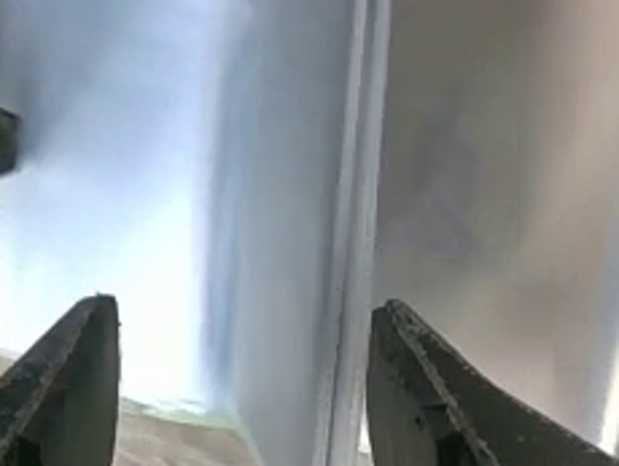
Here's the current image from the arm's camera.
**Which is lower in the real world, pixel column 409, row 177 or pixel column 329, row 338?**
Of pixel column 409, row 177 and pixel column 329, row 338, pixel column 409, row 177 is lower.

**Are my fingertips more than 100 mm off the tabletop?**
Nope.

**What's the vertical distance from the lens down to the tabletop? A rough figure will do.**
The camera is 183 mm above the tabletop.

